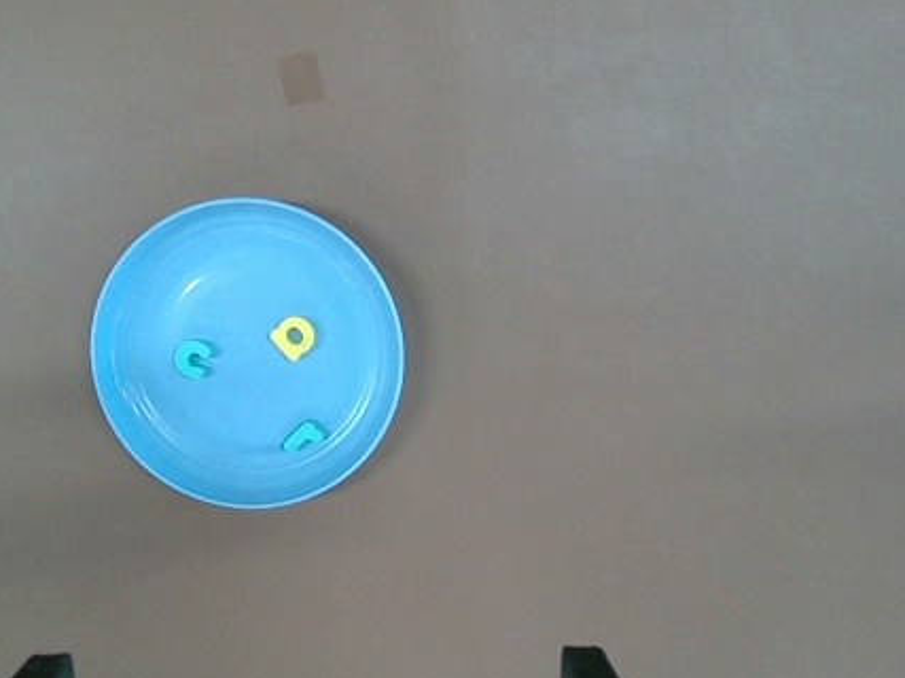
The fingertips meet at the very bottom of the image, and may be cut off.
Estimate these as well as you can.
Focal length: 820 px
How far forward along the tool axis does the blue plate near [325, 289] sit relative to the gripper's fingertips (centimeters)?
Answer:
36.8 cm
